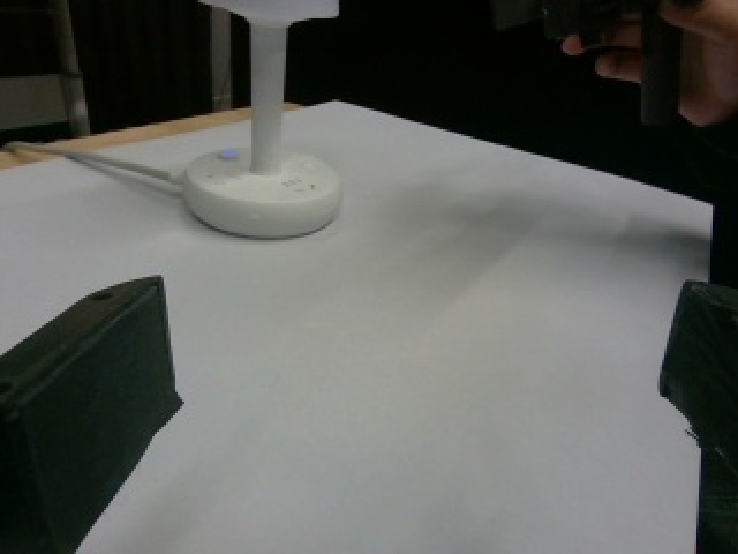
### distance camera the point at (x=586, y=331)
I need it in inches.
Approx. 11.8 in.

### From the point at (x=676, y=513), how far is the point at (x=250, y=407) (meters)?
Approx. 0.178 m.

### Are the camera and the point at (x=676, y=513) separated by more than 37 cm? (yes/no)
No.

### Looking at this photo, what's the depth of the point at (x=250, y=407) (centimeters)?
Approx. 21.7 cm.

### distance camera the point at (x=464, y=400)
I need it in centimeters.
Approx. 23.6 cm.

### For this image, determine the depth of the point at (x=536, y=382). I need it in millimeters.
Approx. 254 mm.

